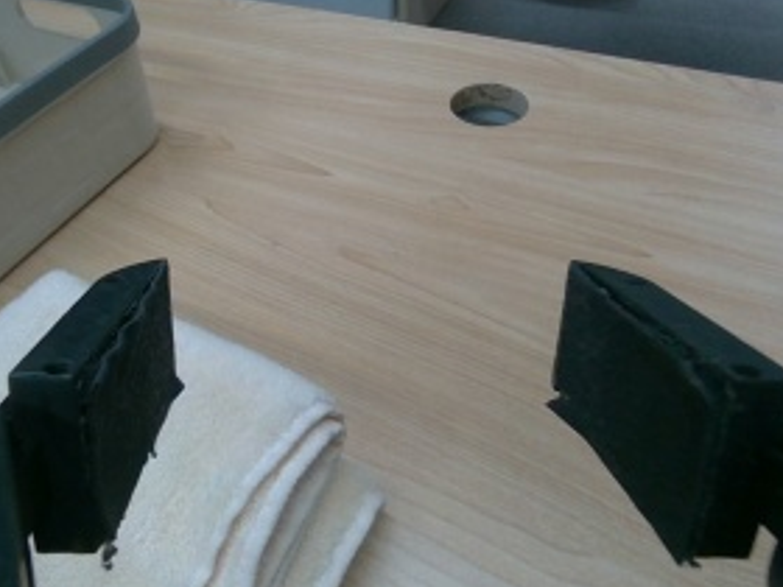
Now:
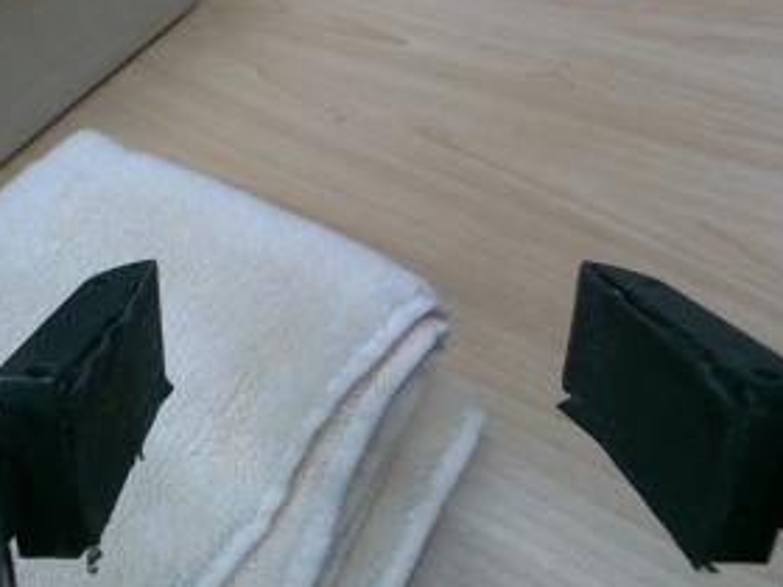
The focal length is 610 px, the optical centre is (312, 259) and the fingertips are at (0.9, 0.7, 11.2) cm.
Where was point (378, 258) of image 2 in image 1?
[288, 373]
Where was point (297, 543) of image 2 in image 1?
out of view
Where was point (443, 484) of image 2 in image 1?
[344, 557]
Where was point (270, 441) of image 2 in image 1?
[200, 528]
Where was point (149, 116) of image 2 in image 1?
[112, 245]
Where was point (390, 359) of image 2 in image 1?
[293, 456]
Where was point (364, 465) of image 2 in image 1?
[275, 543]
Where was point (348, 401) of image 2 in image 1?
[259, 492]
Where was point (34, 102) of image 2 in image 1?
[14, 239]
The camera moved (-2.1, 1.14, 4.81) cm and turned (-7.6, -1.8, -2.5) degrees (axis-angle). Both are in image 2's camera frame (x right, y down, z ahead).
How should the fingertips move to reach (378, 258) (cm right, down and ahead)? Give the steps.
Match in image 1: (288, 373)
Lens distortion: small
Corrected for the turn = (288, 373) rotated by (7.6, 1.8, 2.5) degrees = (304, 290)
Disparity in x = 304 - 378 = -74 px
Pixels from centre = 304 - 312 = -8 px
Depth = (focal length * move right - pixels from centre * move ahead) / disparity = (610 * (-2.1) - (-8) * 4.81) / (-74) = (-1281 - (-38.48)) / (-74) = -1242.52 / (-74) = 16.8 cm
Right of the camera = (x - centre x) * depth / focal length = (378 - 312) * 16.8 / 610 = 1.8 cm
Down from the camera = (y - centre y) * depth / focal length = (258 - 259) * 16.8 / 610 = 0.0 cm
From the fingertips = (right, down, depth) - fingertips = (1.8, 0.0, 16.8) - (0.9, 0.7, 11.2) = (0.9, -0.7, 5.6) cm
Would the fingertips close on that exact spot? no
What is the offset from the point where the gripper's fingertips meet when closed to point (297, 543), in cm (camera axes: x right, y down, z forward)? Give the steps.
Match in image 1: out of view, so can't triangulate
Depth by eye ~ 13.6 cm
Right of the camera = (x - centre x) * depth / focal length = (297 - 312) * 13.6 / 610 = -0.3 cm
Down from the camera = (y - centre y) * depth / focal length = (543 - 259) * 13.6 / 610 = 6.3 cm
From the fingertips = (right, down, depth) - fingertips = (-0.3, 6.3, 13.6) - (0.9, 0.7, 11.2) = (-1.2, 5.6, 2.4) cm
Would the fingertips close on that exact spot? no
